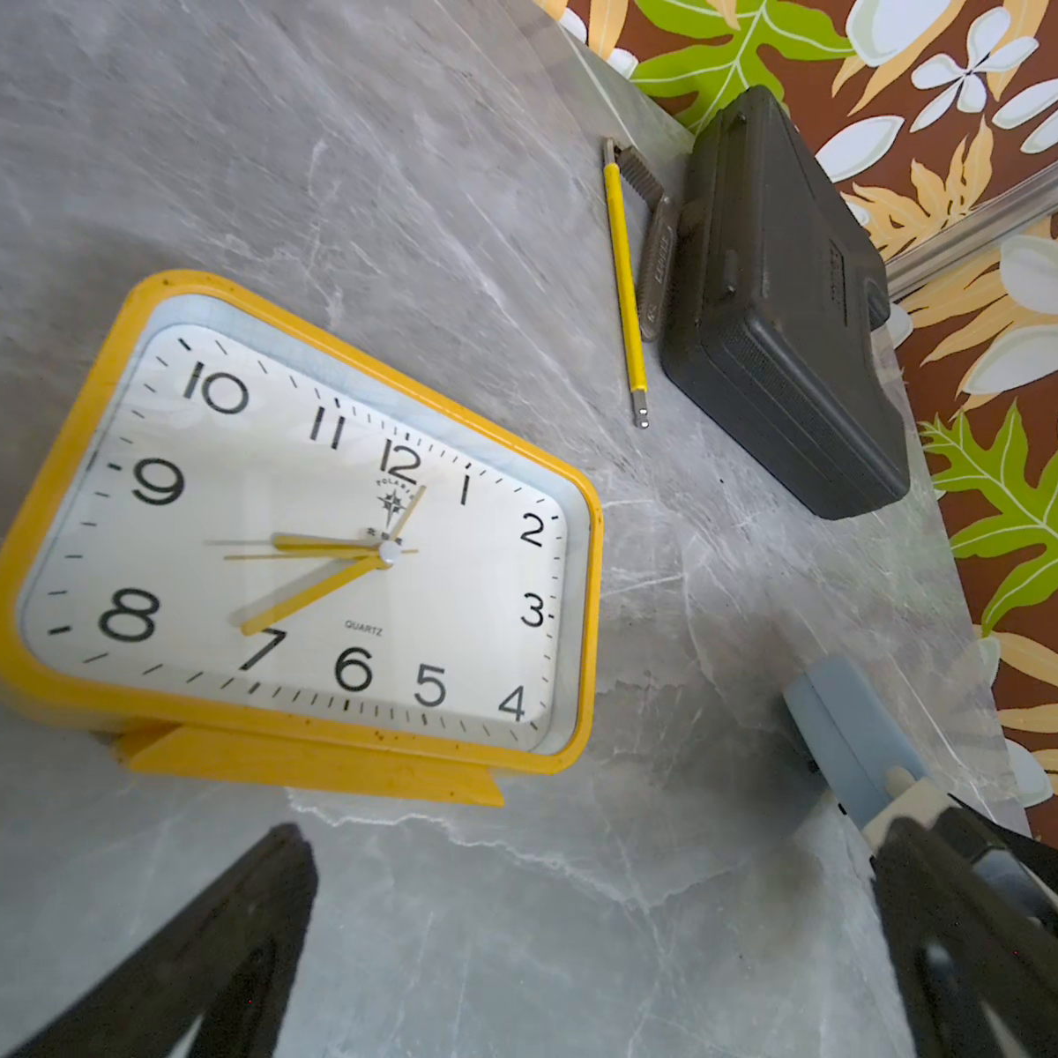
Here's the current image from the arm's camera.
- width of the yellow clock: 0.145 metres
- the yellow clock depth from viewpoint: 0.150 metres
